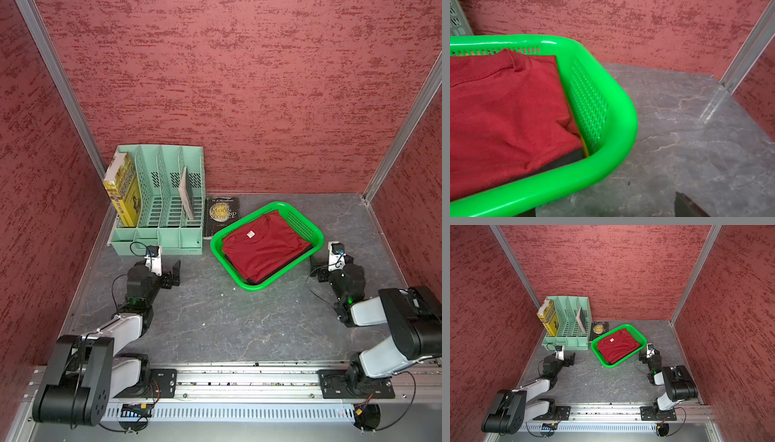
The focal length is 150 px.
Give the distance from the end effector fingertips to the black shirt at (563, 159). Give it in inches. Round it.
2 inches.

